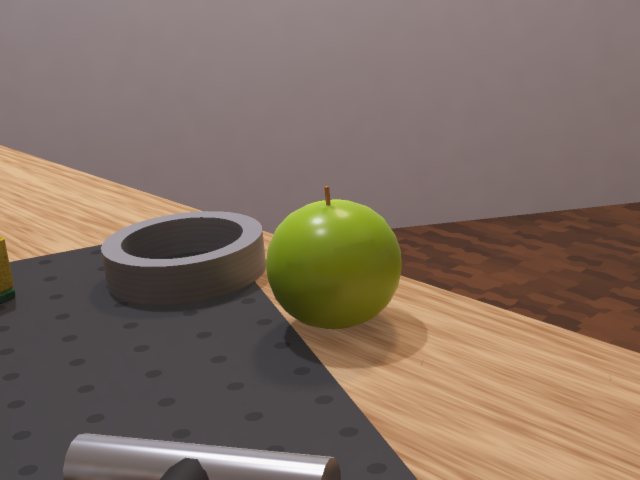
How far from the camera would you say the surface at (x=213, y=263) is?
About 0.7 metres from the camera.
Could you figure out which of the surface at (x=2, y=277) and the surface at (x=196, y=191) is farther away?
The more distant is the surface at (x=196, y=191).
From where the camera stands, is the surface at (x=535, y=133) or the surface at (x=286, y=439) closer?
The surface at (x=286, y=439), it seems.
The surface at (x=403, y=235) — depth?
The camera is 3.2 metres from the surface at (x=403, y=235).
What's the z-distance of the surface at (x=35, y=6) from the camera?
Looks like 3.0 metres.
